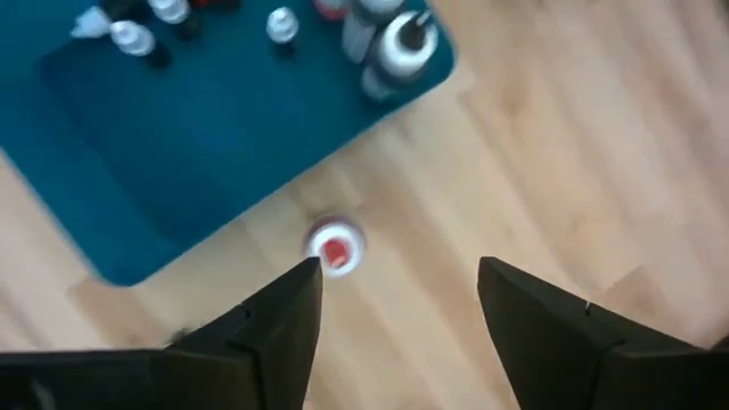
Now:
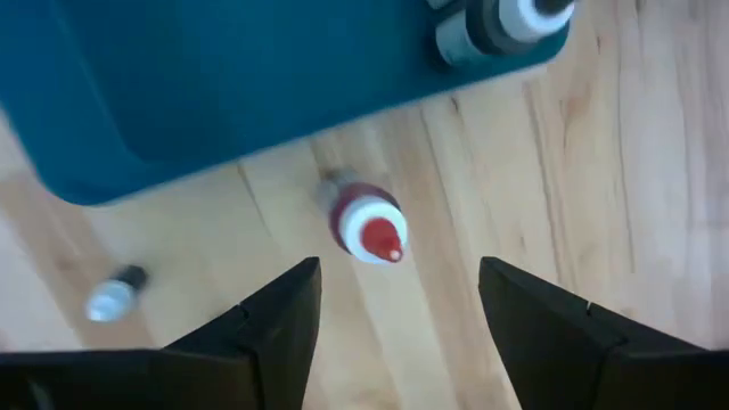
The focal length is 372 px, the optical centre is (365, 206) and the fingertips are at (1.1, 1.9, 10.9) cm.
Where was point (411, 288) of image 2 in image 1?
[418, 298]
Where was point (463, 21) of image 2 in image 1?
[372, 69]
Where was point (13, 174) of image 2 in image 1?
[84, 279]
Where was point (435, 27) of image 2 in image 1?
[361, 78]
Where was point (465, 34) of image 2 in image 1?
[378, 78]
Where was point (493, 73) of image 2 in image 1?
[408, 99]
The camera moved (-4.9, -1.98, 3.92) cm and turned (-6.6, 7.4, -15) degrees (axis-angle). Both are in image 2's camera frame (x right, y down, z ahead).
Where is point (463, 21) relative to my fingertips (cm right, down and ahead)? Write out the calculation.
Match in image 1: (372, 69)
Lens distortion: small
Without the rotation = (372, 69) rotated by (6.6, -7.4, 15) degrees = (366, 19)
Disparity in x = 366 - 463 = -97 px
Pixels from centre = 366 - 365 = 1 px
Depth = (focal length * move right - pixels from centre * move ahead) / disparity = (372 * (-4.9) - 1 * 3.92) / (-97) = (-1822.8 - 3.92) / (-97) = -1826.72 / (-97) = 18.8 cm
Right of the camera: about 5.0 cm
Down from the camera: about -9.5 cm
From the fingertips = (right, down, depth) - fingertips = (5.0, -9.5, 18.8) - (1.1, 1.9, 10.9) = (3.9, -11.4, 7.9) cm
Would the fingertips close on that exact spot? no
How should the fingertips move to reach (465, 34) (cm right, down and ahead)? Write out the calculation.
Match in image 1: (378, 78)
Lens distortion: small
Without the rotation = (378, 78) rotated by (6.6, -7.4, 15) degrees = (370, 30)
Disparity in x = 370 - 465 = -95 px
Pixels from centre = 370 - 365 = 5 px
Depth = (focal length * move right - pixels from centre * move ahead) / disparity = (372 * (-4.9) - 5 * 3.92) / (-95) = (-1822.8 - 19.6) / (-95) = -1842.4 / (-95) = 19.4 cm
Right of the camera = (x - centre x) * depth / focal length = (465 - 365) * 19.4 / 372 = 5.2 cm
Down from the camera = (y - centre y) * depth / focal length = (34 - 206) * 19.4 / 372 = -9.0 cm
From the fingertips = (right, down, depth) - fingertips = (5.2, -9.0, 19.4) - (1.1, 1.9, 10.9) = (4.1, -10.9, 8.5) cm
Would the fingertips close on that exact spot? no
